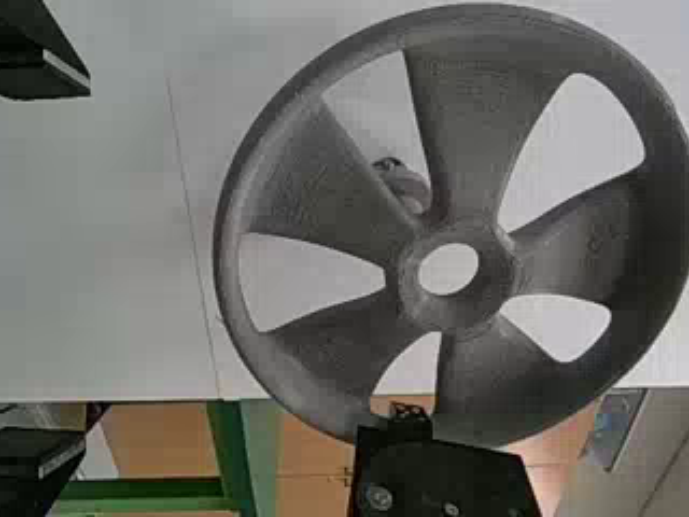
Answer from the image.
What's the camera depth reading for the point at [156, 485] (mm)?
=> 801
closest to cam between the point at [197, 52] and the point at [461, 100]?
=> point at [461, 100]
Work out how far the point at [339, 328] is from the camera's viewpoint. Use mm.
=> 325
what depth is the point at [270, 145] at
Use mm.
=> 248
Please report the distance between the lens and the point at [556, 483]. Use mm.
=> 1627
